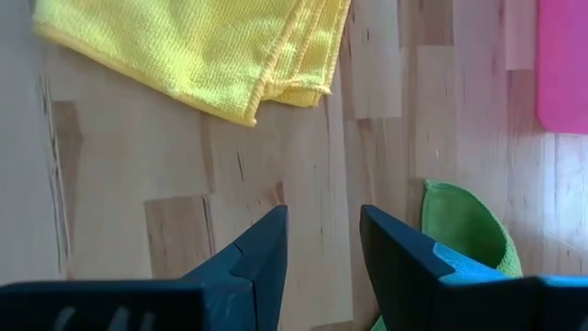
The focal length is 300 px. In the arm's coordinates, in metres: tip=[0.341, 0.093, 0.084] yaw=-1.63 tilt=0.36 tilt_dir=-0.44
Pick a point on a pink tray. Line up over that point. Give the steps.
Pink tray: pixel (562, 56)
Spot straight below the gripper: (294, 189)
Gap right in the image: about 0.188 m
Gap up in the image: about 0.093 m
Image right, in the arm's axes = (cos(yaw), sin(yaw)) = (cos(-1.63), sin(-1.63)) = (-0.059, -0.998)
Image up, in the arm's axes = (-sin(yaw), cos(yaw)) = (0.998, -0.059)
Move = gap right * image right + gap up * image up = 0.188 * (-0.059, -0.998) + 0.093 * (0.998, -0.059) = (0.082, -0.193) m
Goal = tip + move = (0.341, 0.093) + (0.082, -0.193) = (0.423, -0.100) m
Distance to move = sqrt(0.082^2 + (-0.193)^2) = 0.210 m
Lined up before the move (within 0.02 m)? 0.210 >= 0.02, so no
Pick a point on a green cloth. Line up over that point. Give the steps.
Green cloth: pixel (460, 223)
Spot straight below the gripper: (294, 189)
Gap right in the image: about 0.124 m
Gap up in the image: about -0.027 m
Image right, in the arm's axes = (cos(yaw), sin(yaw)) = (cos(-1.63), sin(-1.63)) = (-0.059, -0.998)
Image up, in the arm's axes = (-sin(yaw), cos(yaw)) = (0.998, -0.059)
Move = gap right * image right + gap up * image up = 0.124 * (-0.059, -0.998) + (-0.027) * (0.998, -0.059) = (-0.034, -0.122) m
Goal = tip + move = (0.341, 0.093) + (-0.034, -0.122) = (0.307, -0.029) m
Distance to move = sqrt((-0.034)^2 + (-0.122)^2) = 0.127 m
Lined up before the move (within 0.02 m)? 0.127 >= 0.02, so no
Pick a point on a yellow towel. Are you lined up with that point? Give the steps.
Yellow towel: pixel (227, 53)
Spot straight below the gripper: (294, 189)
Gap right in the image: about -0.043 m
Gap up in the image: about 0.086 m
Image right, in the arm's axes = (cos(yaw), sin(yaw)) = (cos(-1.63), sin(-1.63)) = (-0.059, -0.998)
Image up, in the arm's axes = (-sin(yaw), cos(yaw)) = (0.998, -0.059)
Move = gap right * image right + gap up * image up = -0.043 * (-0.059, -0.998) + 0.086 * (0.998, -0.059) = (0.088, 0.038) m
Goal = tip + move = (0.341, 0.093) + (0.088, 0.038) = (0.429, 0.131) m
Distance to move = sqrt(0.088^2 + 0.038^2) = 0.096 m
Lined up (within 0.02 m)? 0.096 >= 0.02, so no
